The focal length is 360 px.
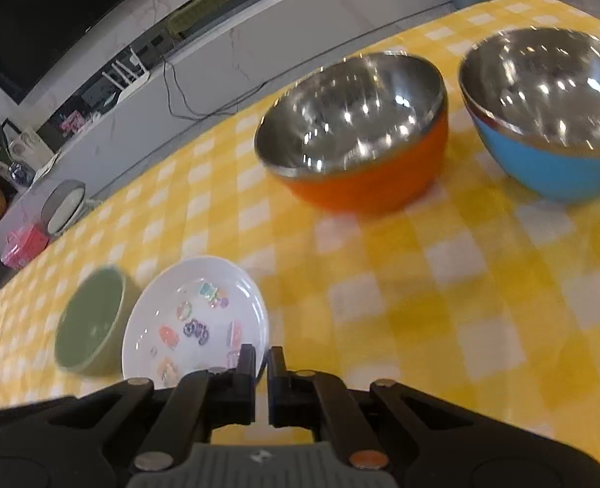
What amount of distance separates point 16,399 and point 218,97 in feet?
4.643

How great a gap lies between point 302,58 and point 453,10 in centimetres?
67.2

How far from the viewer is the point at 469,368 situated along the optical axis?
0.152 meters

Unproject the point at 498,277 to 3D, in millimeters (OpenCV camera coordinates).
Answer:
(104, 16, 171)

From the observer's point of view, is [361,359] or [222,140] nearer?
[361,359]

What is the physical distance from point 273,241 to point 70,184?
4.486ft

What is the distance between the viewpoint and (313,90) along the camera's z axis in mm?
249

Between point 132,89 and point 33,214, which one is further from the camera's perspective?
point 33,214

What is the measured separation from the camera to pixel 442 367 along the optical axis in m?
0.158

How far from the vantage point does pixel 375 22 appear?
4.221 ft

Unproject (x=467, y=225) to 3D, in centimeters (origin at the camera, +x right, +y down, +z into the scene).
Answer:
(9.8, -1.2, 19.8)

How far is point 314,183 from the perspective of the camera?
0.199 m

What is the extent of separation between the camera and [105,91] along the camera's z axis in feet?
5.015

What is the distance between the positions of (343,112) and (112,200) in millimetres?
368

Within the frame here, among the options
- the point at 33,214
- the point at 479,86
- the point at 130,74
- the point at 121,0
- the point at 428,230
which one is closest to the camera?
the point at 479,86

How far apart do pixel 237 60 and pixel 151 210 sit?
1.204 m

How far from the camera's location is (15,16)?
1.044m

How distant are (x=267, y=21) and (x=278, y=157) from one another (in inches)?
51.59

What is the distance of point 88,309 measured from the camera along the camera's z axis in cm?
26.5

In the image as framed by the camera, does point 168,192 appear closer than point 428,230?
No

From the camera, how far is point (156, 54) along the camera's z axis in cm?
146.7

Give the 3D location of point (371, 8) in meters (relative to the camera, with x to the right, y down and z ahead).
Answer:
(0.307, -0.947, 1.237)

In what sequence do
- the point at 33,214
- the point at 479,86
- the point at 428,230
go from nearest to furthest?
the point at 479,86 < the point at 428,230 < the point at 33,214
